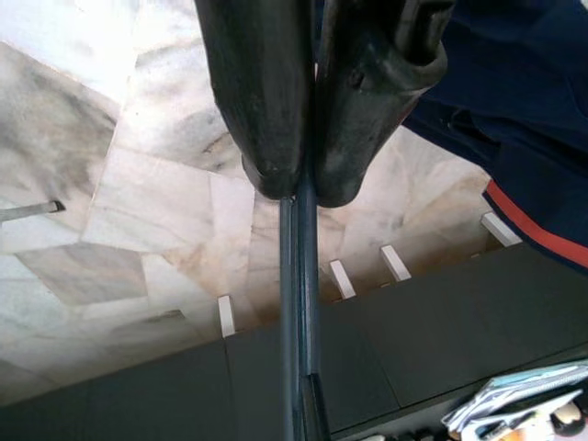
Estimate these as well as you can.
1. Where along the depth axis is pixel <481, 388>, counting from the camera?
a: 39.6 cm b: 177.3 cm c: 83.8 cm d: 18.7 cm
c
2. how far between pixel <113, 126> and pixel <146, 181>
a: 15.4 cm b: 33.8 cm c: 7.0 cm
a
3. is pixel <411, 172> behind pixel <146, 181> depth-wise
a: Yes b: No
a
4. Need depth of pixel <401, 418> from the camera.
a: 38.0 cm b: 82.6 cm
b
5. I'm trying to tell which is farther from the camera, pixel <34, 252> or pixel <492, 392>.
a: pixel <492, 392> b: pixel <34, 252>
b
6. i need the depth for pixel <113, 126>
a: 79.2 cm b: 24.2 cm c: 43.8 cm d: 13.4 cm
a
